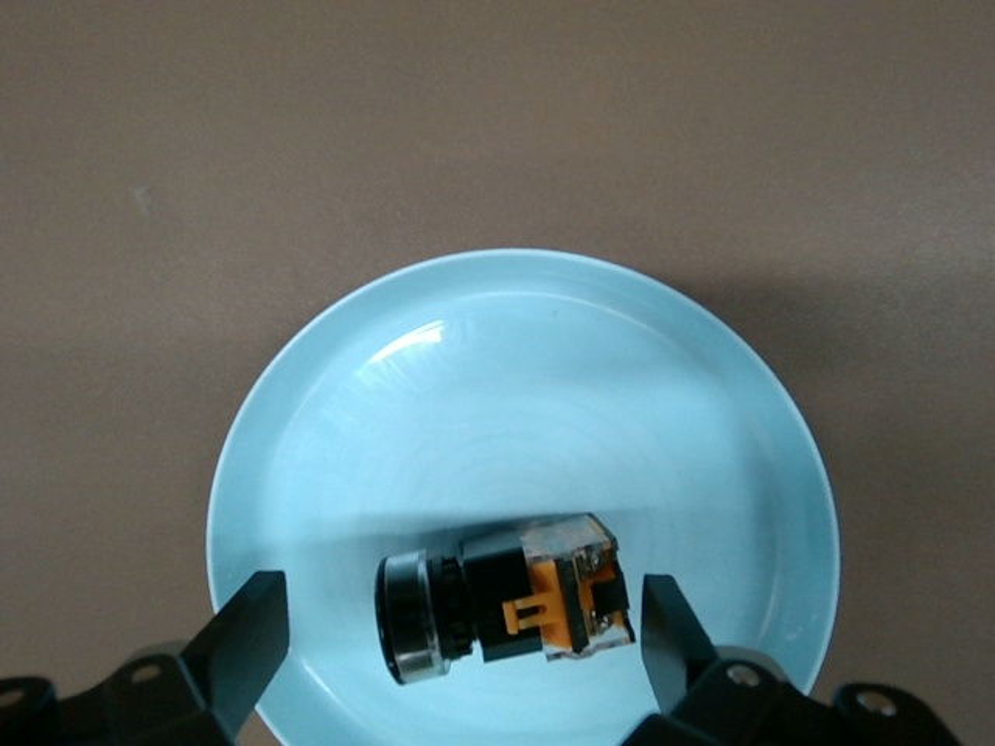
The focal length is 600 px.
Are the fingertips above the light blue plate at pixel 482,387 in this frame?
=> no
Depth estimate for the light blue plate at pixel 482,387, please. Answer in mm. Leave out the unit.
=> 180
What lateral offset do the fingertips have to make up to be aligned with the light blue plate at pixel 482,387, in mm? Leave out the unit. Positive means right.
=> +4
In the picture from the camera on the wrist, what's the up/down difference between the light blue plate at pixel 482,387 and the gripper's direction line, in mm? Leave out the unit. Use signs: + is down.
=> -58
